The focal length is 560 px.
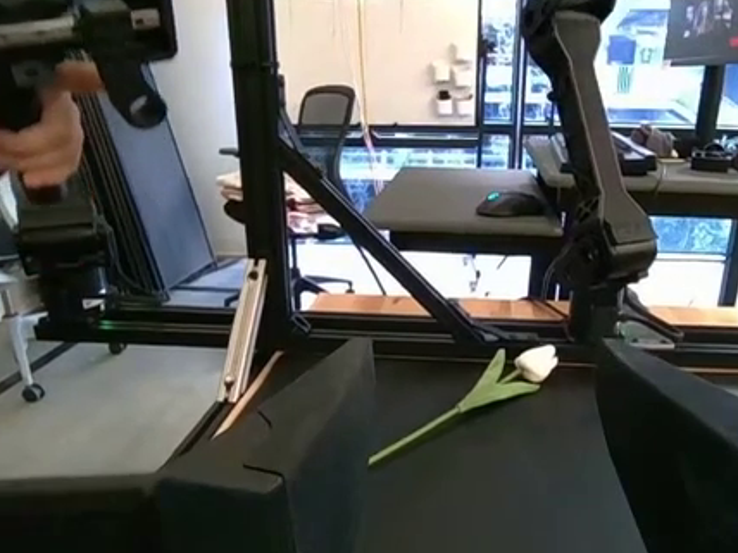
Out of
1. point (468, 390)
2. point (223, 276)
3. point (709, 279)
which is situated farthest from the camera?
point (223, 276)

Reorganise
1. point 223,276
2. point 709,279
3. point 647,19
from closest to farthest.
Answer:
point 647,19 → point 709,279 → point 223,276

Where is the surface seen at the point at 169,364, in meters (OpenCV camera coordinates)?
(-0.865, 0.388, 2.613)

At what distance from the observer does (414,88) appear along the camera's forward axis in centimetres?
301.5

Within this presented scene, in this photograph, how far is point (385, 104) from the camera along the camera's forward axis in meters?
3.068

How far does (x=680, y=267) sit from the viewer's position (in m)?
2.973

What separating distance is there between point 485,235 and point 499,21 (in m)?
2.387

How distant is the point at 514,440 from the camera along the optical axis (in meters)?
0.471

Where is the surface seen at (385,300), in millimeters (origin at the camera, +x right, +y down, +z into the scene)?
(25, 33, 776)

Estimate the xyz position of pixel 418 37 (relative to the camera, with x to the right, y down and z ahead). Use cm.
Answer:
(26.3, -126.2, 291.4)

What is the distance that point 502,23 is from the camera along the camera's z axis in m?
2.899

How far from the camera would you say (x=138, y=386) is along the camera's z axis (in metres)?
2.432

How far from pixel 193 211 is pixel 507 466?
3.186 m

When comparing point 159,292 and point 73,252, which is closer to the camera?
point 73,252

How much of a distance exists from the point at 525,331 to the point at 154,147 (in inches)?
112.55

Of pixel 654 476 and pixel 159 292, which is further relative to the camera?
pixel 159 292

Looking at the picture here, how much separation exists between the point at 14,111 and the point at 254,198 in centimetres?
26.1

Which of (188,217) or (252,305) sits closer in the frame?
(252,305)

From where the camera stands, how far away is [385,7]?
2879mm

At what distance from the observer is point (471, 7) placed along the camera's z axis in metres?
2.824

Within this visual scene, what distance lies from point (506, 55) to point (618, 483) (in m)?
2.934

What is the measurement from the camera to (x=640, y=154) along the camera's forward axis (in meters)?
0.892

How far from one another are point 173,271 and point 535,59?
9.398 ft
